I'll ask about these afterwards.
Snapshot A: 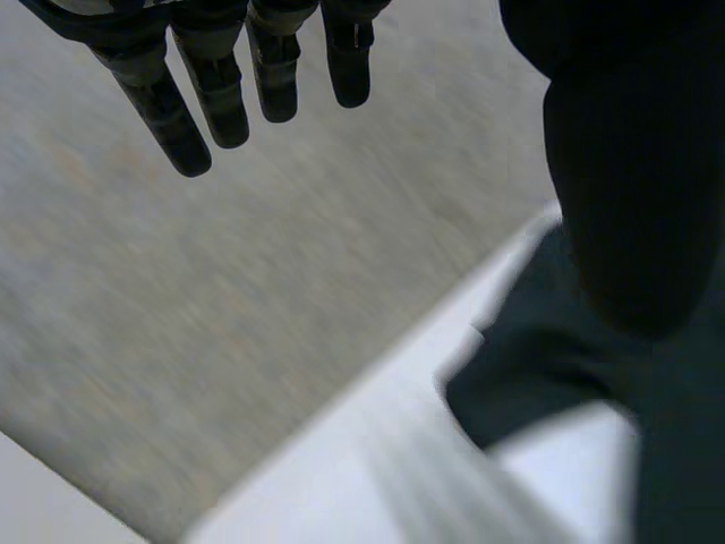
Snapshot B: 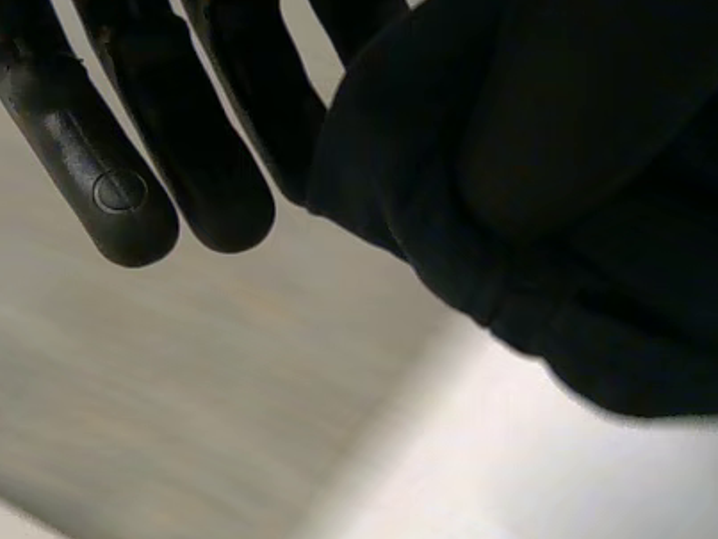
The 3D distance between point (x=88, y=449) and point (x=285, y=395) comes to 17.0 cm.
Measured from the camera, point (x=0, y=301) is 53.8 cm away.
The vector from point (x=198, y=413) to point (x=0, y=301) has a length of 18.3 cm.
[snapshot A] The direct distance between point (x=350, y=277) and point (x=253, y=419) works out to 23.4 cm.
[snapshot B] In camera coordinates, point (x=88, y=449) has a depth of 57.0 cm.
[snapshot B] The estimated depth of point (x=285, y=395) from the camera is 59.3 cm.
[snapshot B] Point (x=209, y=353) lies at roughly 57.5 cm from the camera.
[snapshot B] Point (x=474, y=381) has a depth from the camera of 54.1 cm.
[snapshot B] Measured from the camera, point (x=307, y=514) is 61.3 cm away.
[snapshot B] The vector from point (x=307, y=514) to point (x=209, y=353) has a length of 17.0 cm.
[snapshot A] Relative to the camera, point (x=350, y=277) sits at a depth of 60.6 cm.
